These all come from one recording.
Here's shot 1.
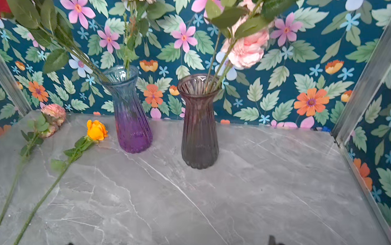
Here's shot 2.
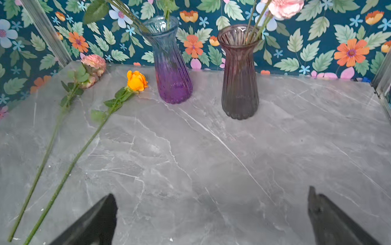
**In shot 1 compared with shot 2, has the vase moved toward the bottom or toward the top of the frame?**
Toward the bottom.

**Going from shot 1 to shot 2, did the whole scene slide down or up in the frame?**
Up.

